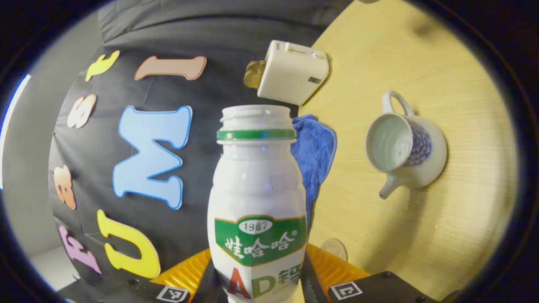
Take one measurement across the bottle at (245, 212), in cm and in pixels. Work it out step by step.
Actual span ≈ 5.2 cm
Endpoints: (207, 214), (305, 210)
Apparent span = √((305 − 207)² + (214 − 210)²) = 98 px
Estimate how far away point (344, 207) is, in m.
0.277
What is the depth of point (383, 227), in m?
0.174
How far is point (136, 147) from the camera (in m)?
0.523
